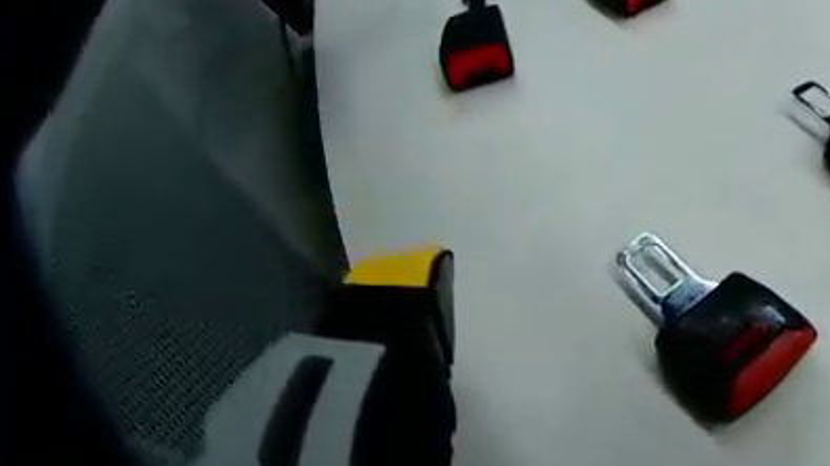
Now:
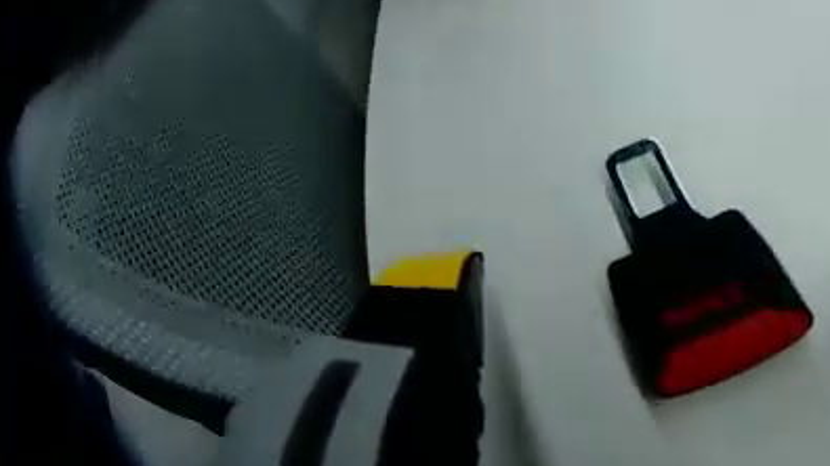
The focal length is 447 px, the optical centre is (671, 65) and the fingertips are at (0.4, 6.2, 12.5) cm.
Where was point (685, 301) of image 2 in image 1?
[732, 340]
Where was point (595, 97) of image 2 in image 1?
[573, 205]
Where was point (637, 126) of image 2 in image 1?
[628, 226]
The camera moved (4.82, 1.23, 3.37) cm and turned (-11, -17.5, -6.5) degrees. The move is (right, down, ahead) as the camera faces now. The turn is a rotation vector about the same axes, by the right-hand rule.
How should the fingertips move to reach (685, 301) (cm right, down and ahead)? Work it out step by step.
In image 1: (732, 340)
Lens distortion: significant, but it mostly cancels in the depth
Without the rotation = (732, 340) rotated by (11, 17.5, 6.5) degrees = (841, 261)
Parallax in x = 841 - 685 = 156 px
Pixels from centre = 841 - 671 = 170 px
Depth = (focal length · move right - pixels from centre · move ahead) / parallax = (447 · 4.82 - 170 · 3.37) / 156 = (2154.54 - 572.9) / 156 = 1581.64 / 156 = 10.1 cm
Right of the camera ≈ 0.4 cm
Down from the camera ≈ 5.9 cm
From the fingertips = (right, down, depth) - fingertips = (0.4, 5.9, 10.1) - (0.4, 6.2, 12.5) = (0.0, -0.3, -2.4) cm
Between the fingers? yes
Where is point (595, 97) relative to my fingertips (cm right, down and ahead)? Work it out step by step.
In image 1: (573, 205)
Lens distortion: small
Without the rotation = (573, 205) rotated by (11, 17.5, 6.5) degrees = (703, 109)
Parallax in x = 703 - 595 = 108 px
Pixels from centre = 703 - 671 = 32 px
Depth = (focal length · move right - pixels from centre · move ahead) / parallax = (447 · 4.82 - 32 · 3.37) / 108 = (2154.54 - 107.84) / 108 = 2046.7 / 108 = 19.0 cm
Right of the camera = (x - centre x) · depth / focal length = (595 - 671) · 19.0 / 447 = -3.2 cm
Down from the camera = (y - centre y) · depth / focal length = (97 - 65) · 19.0 / 447 = 1.4 cm
From the fingertips = (right, down, depth) - fingertips = (-3.2, 1.4, 19.0) - (0.4, 6.2, 12.5) = (-3.6, -4.8, 6.5) cm
Between the fingers? no
